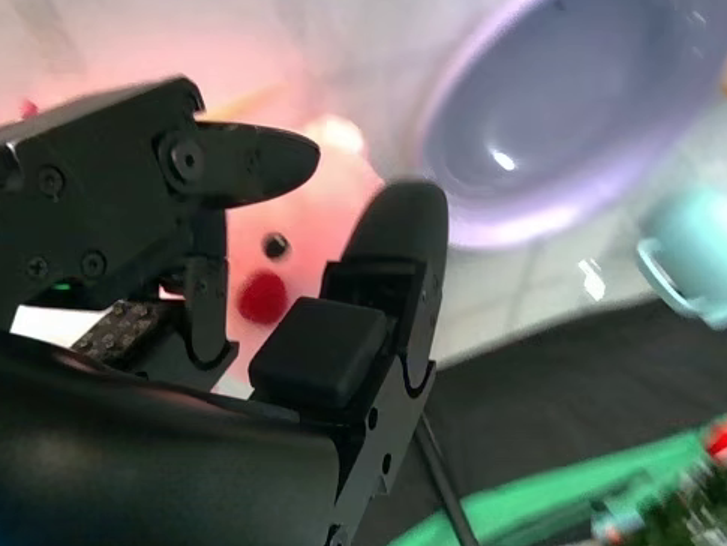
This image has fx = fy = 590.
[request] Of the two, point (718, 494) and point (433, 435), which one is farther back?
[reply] Point (718, 494).
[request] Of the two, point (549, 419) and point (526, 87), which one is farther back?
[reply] Point (549, 419).
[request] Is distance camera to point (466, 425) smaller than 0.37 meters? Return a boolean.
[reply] False
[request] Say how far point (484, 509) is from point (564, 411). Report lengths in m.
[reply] 0.189 meters.
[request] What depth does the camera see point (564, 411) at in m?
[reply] 0.887 meters.
